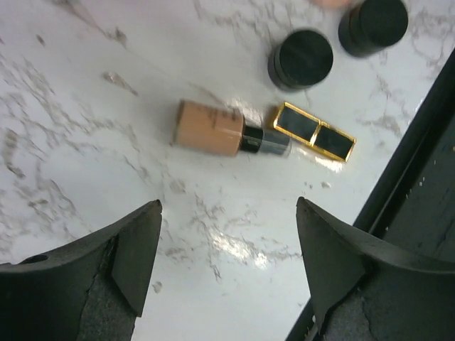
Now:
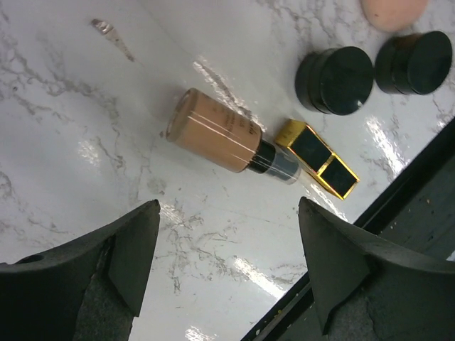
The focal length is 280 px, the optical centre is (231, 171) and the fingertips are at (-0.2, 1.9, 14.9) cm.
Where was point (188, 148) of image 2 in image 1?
[188, 146]
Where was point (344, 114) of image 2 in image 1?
[314, 84]
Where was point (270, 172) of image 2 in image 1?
[263, 151]
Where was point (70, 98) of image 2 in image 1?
[100, 133]
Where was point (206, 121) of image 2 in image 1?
[194, 120]
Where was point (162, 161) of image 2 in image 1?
[177, 165]
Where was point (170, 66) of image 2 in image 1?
[164, 90]
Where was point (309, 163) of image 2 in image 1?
[299, 135]
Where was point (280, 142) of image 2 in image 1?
[269, 126]
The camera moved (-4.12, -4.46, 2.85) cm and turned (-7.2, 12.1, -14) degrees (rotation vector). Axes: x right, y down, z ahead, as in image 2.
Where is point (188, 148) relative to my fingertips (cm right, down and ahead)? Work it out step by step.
Match in image 1: (188, 146)
Lens distortion: small
Corrected for the turn = (188, 146) rotated by (7.2, -12.1, 14) degrees = (136, 90)
Parallax in y = 90 - 148 = -58 px
Pixels from centre = 90 - 171 = -81 px
Depth = (focal length × move down - pixels from centre × move ahead) / parallax = (280 × (-4.46) - (-81) × 2.85) / (-58) = (-1248.8 - (-230.85)) / (-58) = -1017.95 / (-58) = 17.6 cm
Right of the camera = (x - centre x) × depth / focal length = (188 - 231) × 17.6 / 280 = -2.7 cm
Down from the camera = (y - centre y) × depth / focal length = (148 - 171) × 17.6 / 280 = -1.4 cm
From the fingertips = (right, down, depth) - fingertips = (-2.7, -1.4, 17.6) - (-0.2, 1.9, 14.9) = (-2.5, -3.3, 2.7) cm
Between the fingers? no
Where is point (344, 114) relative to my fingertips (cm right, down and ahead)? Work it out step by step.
Match in image 1: (314, 84)
Lens distortion: small
Corrected for the turn = (314, 84) rotated by (7.2, -12.1, 14) degrees = (278, 65)
Parallax in x = 278 - 344 = -66 px
Pixels from centre = 278 - 231 = 47 px
Depth = (focal length × move right - pixels from centre × move ahead) / parallax = (280 × (-4.12) - 47 × 2.85) / (-66) = (-1153.6 - 133.95) / (-66) = -1287.55 / (-66) = 19.5 cm
Right of the camera = (x - centre x) × depth / focal length = (344 - 231) × 19.5 / 280 = 7.9 cm
Down from the camera = (y - centre y) × depth / focal length = (114 - 171) × 19.5 / 280 = -4.0 cm
From the fingertips = (right, down, depth) - fingertips = (7.9, -4.0, 19.5) - (-0.2, 1.9, 14.9) = (8.1, -5.9, 4.6) cm
Between the fingers? no
